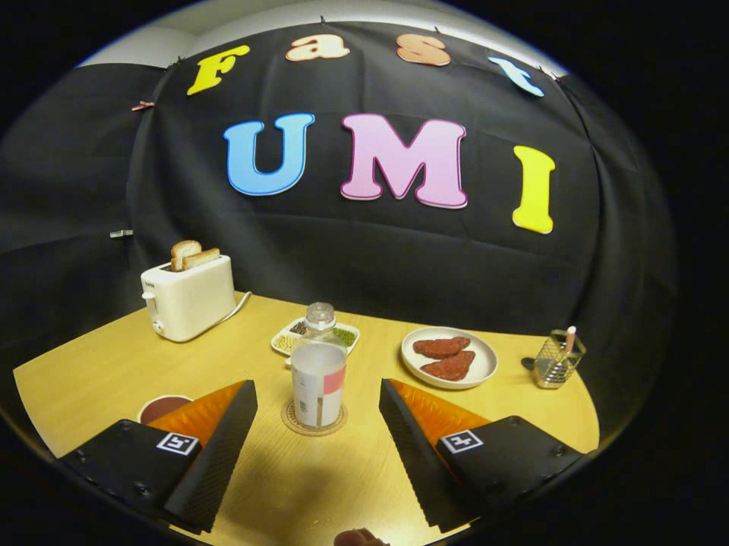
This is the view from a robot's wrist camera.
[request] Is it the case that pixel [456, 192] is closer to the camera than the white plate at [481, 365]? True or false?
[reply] False.
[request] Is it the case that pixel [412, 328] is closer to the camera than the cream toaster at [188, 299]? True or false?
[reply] False.
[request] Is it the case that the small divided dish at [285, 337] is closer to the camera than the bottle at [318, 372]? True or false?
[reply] False.
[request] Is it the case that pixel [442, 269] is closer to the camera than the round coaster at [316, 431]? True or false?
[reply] False.
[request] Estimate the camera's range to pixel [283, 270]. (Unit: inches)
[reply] 28.9 inches.
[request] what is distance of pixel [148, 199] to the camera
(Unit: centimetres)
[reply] 71.1 centimetres.
